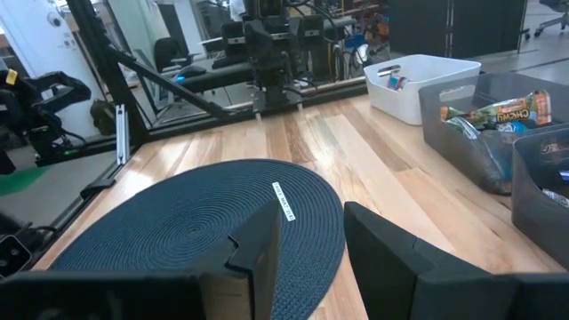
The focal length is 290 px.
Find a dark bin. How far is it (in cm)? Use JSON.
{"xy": [540, 216], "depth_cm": 24.2}
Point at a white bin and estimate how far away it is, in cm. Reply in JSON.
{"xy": [428, 70], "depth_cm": 61.6}
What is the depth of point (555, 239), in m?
0.232
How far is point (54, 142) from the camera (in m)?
0.750
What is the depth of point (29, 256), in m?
0.369
